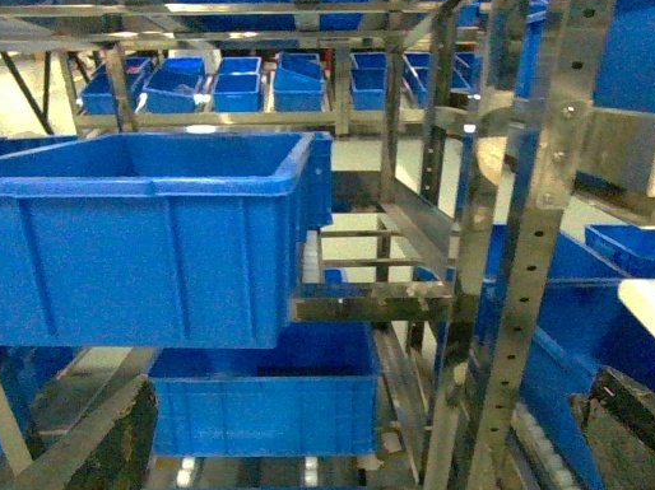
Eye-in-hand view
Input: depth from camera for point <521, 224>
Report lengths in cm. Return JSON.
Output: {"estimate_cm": 64.9}
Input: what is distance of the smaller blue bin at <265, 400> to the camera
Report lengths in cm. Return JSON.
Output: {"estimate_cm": 87.4}
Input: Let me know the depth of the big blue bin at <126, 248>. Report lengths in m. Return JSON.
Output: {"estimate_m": 0.464}
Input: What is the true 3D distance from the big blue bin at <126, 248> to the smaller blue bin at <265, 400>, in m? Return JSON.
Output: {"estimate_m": 0.494}
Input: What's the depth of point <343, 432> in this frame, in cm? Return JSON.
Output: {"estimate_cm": 89.8}
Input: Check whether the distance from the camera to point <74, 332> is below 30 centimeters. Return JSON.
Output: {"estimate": false}
